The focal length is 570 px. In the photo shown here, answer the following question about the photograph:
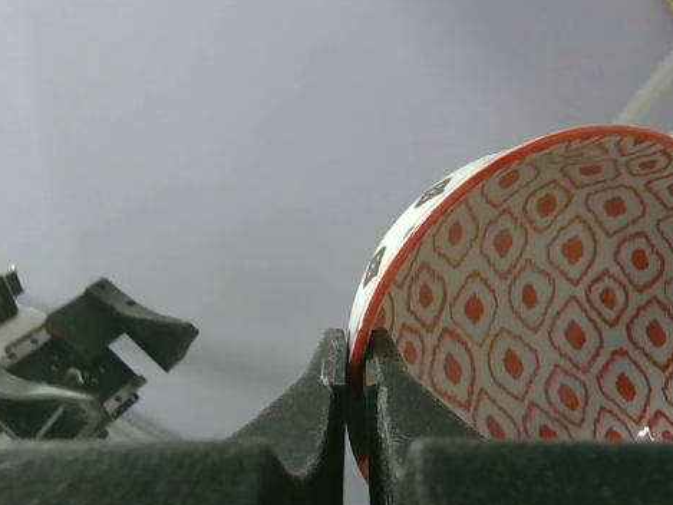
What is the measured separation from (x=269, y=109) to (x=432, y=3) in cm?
22.7

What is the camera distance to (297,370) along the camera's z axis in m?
0.815

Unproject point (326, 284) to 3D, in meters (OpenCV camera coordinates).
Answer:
(-0.013, 0.044, 0.762)

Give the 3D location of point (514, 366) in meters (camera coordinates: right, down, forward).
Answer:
(0.056, 0.036, 0.174)

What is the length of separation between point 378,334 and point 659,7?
24.58 inches

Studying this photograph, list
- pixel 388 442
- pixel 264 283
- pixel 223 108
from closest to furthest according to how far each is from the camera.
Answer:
pixel 388 442 → pixel 223 108 → pixel 264 283

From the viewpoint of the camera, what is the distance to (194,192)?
76.1 cm

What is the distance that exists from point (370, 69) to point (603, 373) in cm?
55.4

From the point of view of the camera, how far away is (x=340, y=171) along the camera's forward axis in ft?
2.327

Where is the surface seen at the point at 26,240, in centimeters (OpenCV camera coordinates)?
(-45.5, -1.7, 84.2)

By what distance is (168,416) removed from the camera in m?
0.891

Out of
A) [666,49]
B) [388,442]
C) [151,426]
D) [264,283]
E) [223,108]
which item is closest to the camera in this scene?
[388,442]

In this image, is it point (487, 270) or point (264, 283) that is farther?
point (264, 283)

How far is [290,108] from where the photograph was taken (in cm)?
69.9

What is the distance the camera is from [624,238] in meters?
0.168

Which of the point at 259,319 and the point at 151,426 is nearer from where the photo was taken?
the point at 259,319

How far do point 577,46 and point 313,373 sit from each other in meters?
0.621

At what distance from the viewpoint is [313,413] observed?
0.287ft

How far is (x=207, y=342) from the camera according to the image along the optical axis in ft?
2.727

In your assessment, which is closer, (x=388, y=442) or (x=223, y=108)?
(x=388, y=442)

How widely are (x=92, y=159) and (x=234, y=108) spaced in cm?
22.0

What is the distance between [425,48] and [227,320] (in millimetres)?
450

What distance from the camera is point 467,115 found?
65.8 cm
